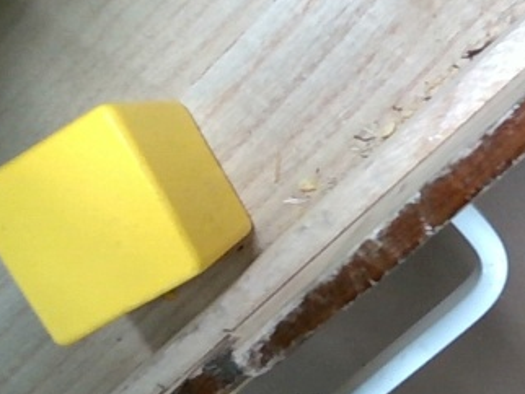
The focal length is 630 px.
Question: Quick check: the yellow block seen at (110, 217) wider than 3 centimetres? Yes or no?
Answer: Yes.

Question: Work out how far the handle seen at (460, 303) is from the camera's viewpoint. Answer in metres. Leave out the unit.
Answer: 0.218

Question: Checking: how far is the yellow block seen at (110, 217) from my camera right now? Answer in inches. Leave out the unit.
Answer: 6.4

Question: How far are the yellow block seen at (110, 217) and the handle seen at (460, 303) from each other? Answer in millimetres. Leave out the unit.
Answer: 117

